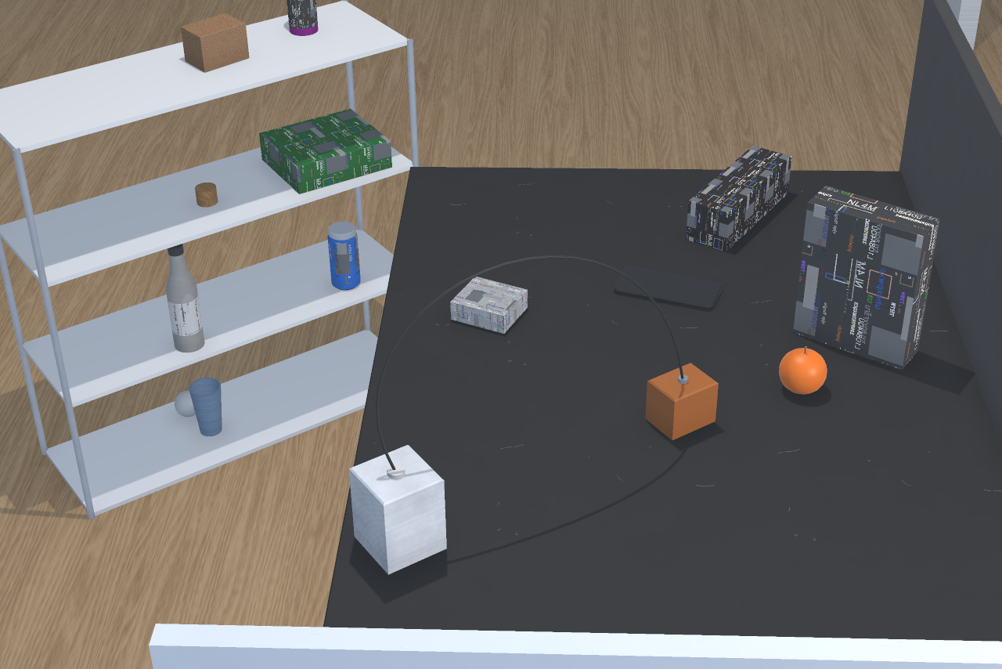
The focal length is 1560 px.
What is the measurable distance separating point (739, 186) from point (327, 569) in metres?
1.14

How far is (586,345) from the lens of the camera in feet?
7.04

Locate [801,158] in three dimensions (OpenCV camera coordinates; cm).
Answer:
(84.1, -49.2, 436.1)

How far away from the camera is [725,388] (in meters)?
2.06

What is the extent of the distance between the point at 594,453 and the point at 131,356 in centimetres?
142.9

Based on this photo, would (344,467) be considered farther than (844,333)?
Yes

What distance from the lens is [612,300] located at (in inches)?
88.30

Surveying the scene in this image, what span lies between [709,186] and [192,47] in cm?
108.6

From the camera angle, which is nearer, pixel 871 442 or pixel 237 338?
pixel 871 442

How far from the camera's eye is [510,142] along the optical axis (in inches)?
175.80

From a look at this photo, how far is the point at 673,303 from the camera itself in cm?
222.9

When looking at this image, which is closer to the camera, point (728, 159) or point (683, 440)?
point (683, 440)

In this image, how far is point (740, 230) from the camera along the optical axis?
237.2cm

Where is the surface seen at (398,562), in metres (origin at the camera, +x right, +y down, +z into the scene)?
(-0.116, 0.258, 1.766)

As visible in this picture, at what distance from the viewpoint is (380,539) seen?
1.75 meters

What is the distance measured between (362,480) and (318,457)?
154.3cm

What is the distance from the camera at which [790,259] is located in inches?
91.78
